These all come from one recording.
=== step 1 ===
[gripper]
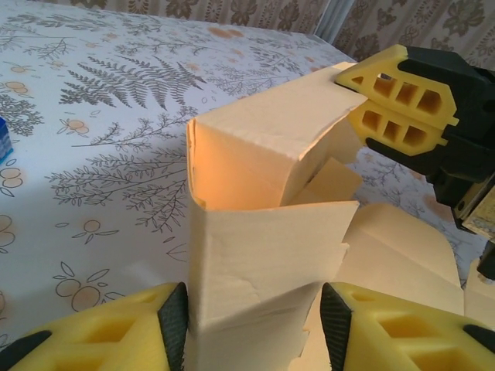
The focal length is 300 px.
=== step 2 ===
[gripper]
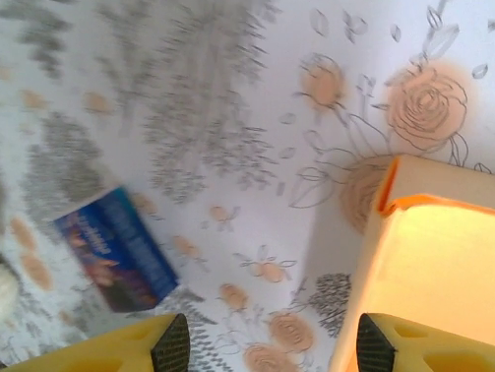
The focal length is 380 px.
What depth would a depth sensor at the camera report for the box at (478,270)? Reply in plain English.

Roughly 14.6cm.

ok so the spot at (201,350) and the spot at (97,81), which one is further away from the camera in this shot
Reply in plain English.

Probably the spot at (201,350).

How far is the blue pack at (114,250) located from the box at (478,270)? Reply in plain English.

18.4cm or so.

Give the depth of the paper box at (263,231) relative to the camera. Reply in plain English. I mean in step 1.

Roughly 7.6cm from the viewpoint.

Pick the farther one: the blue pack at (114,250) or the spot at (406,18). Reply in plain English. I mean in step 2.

The blue pack at (114,250) is deeper.

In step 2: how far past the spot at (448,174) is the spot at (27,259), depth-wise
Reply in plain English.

22.8cm, approximately.

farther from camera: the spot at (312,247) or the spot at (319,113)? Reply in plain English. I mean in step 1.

I'd go with the spot at (319,113).

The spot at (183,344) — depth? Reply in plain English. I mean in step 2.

The spot at (183,344) sits about 8.9cm away.

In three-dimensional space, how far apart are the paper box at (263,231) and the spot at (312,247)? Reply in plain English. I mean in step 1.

Approximately 1.8cm.

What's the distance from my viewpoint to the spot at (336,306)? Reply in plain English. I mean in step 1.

Roughly 7.9cm from the viewpoint.

